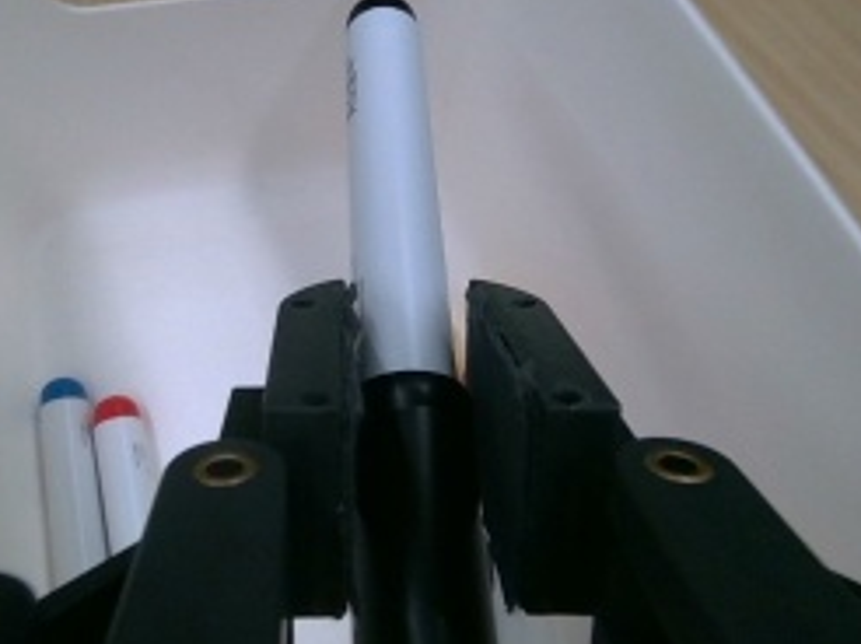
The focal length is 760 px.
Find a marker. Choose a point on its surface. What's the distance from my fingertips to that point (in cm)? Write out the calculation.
Where the fingertips would meet: pixel (405, 335), depth ≈ 11.2 cm
Marker: pixel (64, 442), depth ≈ 23.1 cm
Ahead = object depth − fingertip depth = 23.1 − 11.2 = 11.9 cm
Right of the fingertips ≈ -9.4 cm
Down from the fingertips ≈ 4.0 cm
Straight-line distance = √(ahead² + right² + down²) = √(11.9² + (-9.4)² + 4.0²) = 15.7 cm
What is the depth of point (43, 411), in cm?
23.7
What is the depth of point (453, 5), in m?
0.236
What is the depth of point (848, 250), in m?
0.131
